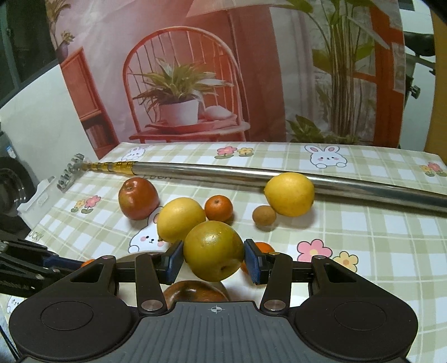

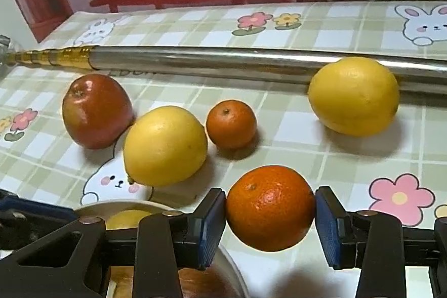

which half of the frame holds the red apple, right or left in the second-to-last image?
left
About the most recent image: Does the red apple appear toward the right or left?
left
